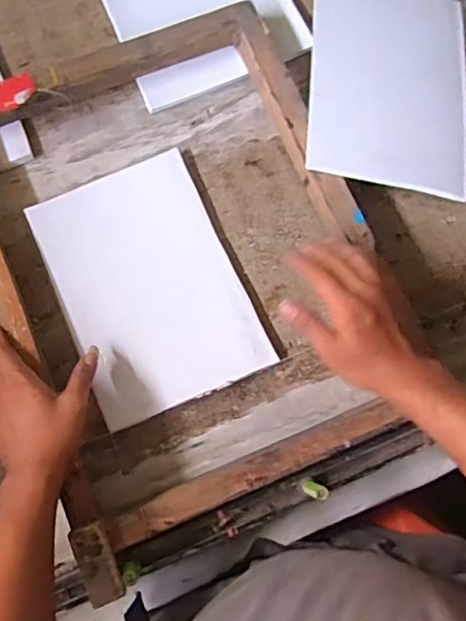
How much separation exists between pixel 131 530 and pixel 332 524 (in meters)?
0.205

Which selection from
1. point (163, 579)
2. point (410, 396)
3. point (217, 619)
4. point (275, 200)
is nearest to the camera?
point (217, 619)

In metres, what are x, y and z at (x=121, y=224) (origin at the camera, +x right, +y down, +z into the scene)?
(-0.127, -0.098, 0.634)

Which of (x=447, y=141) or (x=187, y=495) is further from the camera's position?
(x=447, y=141)

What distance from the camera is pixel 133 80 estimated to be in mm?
669

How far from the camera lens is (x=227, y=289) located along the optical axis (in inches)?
25.31

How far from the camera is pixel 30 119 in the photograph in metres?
0.648

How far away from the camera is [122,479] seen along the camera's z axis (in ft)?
2.007

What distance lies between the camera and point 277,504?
593mm

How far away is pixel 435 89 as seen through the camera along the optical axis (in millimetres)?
682

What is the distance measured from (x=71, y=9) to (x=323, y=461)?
23.61 inches

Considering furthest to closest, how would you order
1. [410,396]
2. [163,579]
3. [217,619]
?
[163,579] > [410,396] > [217,619]

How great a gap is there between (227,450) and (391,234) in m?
0.306

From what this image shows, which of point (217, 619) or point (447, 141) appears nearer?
point (217, 619)

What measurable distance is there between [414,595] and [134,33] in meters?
0.638

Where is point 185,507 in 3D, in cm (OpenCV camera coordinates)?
(-4.9, 18.6, 56.7)

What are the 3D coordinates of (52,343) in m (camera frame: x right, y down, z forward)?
(-0.199, 0.036, 0.618)

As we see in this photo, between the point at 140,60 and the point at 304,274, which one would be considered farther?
the point at 140,60

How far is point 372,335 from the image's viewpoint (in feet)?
1.757

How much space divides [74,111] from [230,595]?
531mm

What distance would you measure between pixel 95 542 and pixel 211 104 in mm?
494

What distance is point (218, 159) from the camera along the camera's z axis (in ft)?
2.212

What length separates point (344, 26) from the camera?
67.4cm
